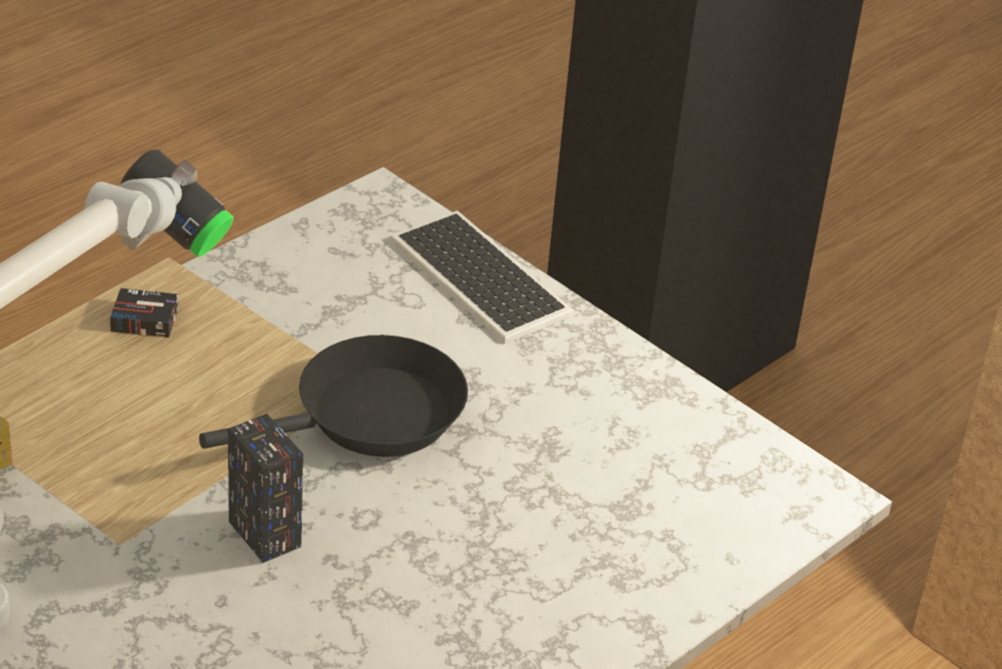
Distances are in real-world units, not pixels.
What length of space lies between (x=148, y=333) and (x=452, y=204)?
178.6 centimetres

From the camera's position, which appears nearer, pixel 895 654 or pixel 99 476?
pixel 99 476

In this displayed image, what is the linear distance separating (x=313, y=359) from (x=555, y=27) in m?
2.593

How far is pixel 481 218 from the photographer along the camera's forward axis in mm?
4938

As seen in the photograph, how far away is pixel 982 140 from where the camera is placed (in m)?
5.332

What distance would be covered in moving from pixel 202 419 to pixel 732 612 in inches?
31.36

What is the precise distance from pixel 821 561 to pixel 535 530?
39.3 cm

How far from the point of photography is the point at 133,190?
284.9cm

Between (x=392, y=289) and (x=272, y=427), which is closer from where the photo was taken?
(x=272, y=427)

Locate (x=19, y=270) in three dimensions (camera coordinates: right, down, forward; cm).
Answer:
(-56.4, -7.5, 259.2)

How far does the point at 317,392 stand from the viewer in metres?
3.170

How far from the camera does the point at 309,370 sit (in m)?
3.164

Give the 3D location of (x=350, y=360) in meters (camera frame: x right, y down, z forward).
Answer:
(-0.219, 0.038, 3.219)

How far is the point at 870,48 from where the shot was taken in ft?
18.481

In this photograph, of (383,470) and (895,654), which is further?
(895,654)

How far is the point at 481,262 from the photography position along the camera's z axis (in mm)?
3429

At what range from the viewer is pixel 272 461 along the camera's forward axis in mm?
2819
